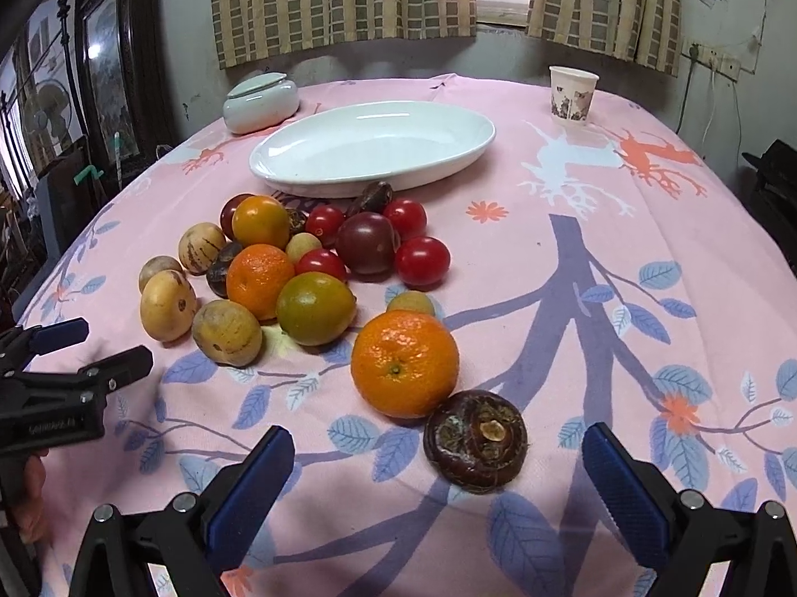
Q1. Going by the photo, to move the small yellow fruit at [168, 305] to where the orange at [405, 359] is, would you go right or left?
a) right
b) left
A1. a)

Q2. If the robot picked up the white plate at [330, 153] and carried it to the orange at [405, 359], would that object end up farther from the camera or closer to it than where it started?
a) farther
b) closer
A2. b)

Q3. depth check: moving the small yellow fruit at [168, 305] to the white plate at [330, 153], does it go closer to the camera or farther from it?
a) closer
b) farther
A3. b)

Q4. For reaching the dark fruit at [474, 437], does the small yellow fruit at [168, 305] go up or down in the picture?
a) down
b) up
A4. a)

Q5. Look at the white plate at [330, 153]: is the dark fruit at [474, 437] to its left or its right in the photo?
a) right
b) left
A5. a)

